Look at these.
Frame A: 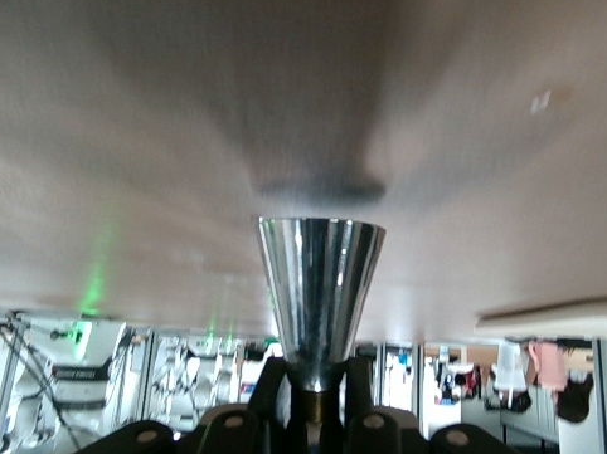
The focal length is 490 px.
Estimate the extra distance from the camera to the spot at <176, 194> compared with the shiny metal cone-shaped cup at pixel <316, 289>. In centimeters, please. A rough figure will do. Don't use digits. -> three centimetres
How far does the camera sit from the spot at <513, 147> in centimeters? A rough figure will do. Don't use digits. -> eleven centimetres
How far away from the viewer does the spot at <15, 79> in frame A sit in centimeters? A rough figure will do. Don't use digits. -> ten centimetres
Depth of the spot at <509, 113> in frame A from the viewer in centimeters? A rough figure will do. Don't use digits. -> nine centimetres
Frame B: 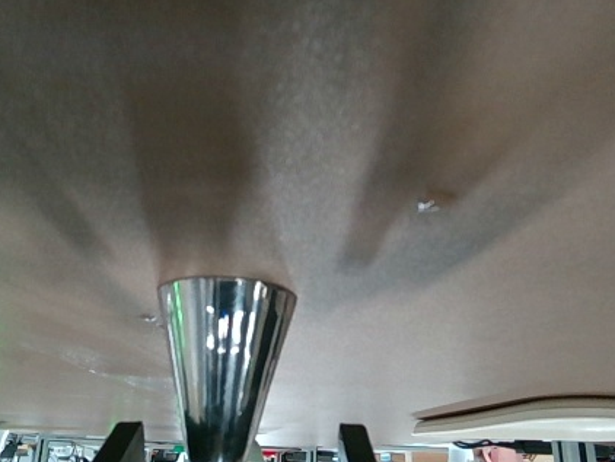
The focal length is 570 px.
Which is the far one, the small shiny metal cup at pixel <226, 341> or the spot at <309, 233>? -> the small shiny metal cup at pixel <226, 341>
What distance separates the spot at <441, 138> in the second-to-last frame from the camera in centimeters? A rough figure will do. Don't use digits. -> eleven centimetres
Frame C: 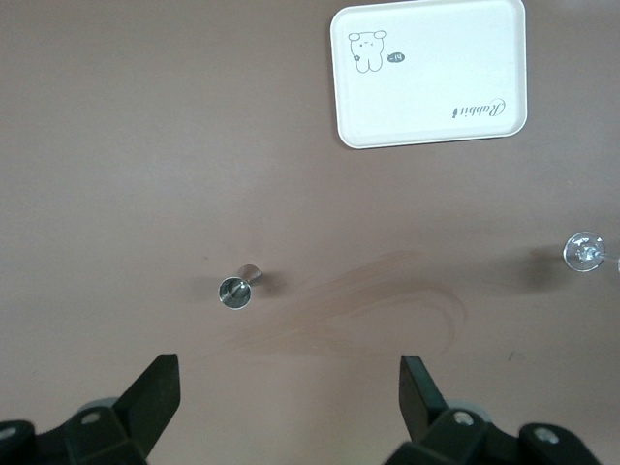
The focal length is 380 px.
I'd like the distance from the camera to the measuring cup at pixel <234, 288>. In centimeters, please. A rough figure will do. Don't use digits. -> fifty-five centimetres
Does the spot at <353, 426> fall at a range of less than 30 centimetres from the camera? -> no
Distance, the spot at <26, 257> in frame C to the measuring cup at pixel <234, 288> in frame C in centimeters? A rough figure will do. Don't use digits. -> forty centimetres
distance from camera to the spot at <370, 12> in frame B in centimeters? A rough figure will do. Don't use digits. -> six centimetres
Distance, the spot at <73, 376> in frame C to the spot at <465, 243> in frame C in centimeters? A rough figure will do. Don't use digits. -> seventy-four centimetres
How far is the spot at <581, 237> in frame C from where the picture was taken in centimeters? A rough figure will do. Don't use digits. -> sixty-four centimetres
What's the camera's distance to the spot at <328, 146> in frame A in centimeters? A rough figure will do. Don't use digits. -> twelve centimetres
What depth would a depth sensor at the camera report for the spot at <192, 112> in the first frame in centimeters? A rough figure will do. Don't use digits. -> ten centimetres
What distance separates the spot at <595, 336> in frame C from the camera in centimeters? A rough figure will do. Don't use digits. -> sixty-six centimetres
